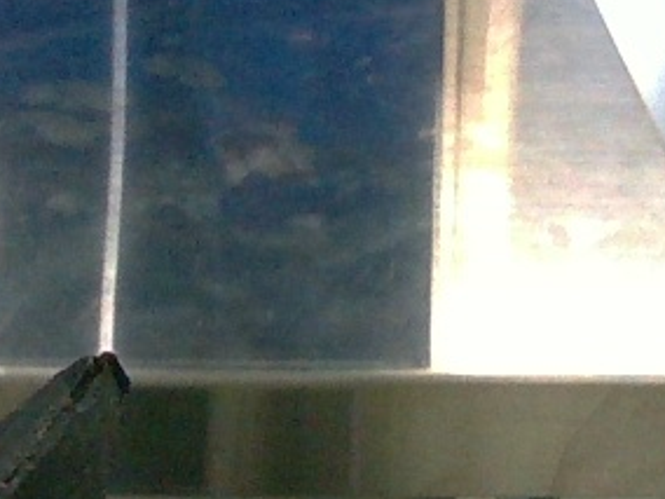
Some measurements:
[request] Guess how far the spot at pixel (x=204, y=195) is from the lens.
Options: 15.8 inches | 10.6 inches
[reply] 10.6 inches
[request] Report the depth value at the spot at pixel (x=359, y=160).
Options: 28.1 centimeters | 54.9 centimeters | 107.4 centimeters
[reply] 28.1 centimeters
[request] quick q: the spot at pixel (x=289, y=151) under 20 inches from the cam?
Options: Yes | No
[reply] Yes
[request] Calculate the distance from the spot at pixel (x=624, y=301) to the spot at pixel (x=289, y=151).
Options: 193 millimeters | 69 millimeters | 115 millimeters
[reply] 115 millimeters
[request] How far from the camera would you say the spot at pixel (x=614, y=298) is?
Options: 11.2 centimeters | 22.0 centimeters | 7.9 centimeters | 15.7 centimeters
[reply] 22.0 centimeters
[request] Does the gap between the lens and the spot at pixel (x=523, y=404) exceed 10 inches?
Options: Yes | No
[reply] No
